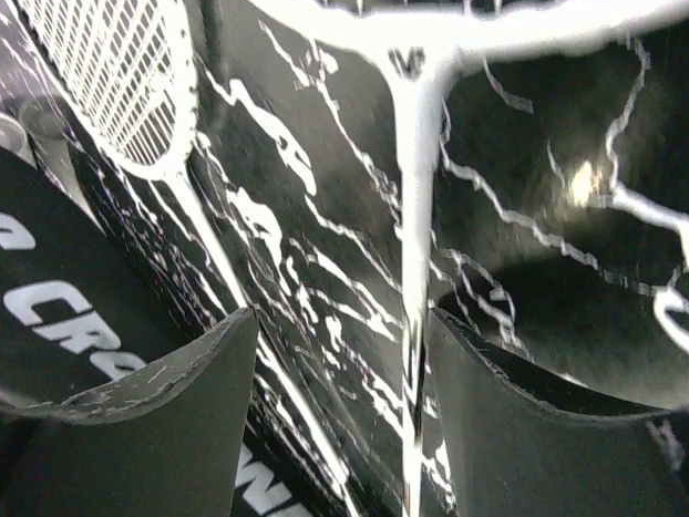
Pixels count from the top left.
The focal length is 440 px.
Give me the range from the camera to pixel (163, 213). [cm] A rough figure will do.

It's about 29cm away.

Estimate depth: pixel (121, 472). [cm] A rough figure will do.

That's 6cm.

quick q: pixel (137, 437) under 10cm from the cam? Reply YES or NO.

YES

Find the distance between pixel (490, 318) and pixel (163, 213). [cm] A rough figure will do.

Close to 24cm.

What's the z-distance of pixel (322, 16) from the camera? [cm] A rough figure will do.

Depth: 12cm.

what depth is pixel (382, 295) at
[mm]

I'd say 166mm.

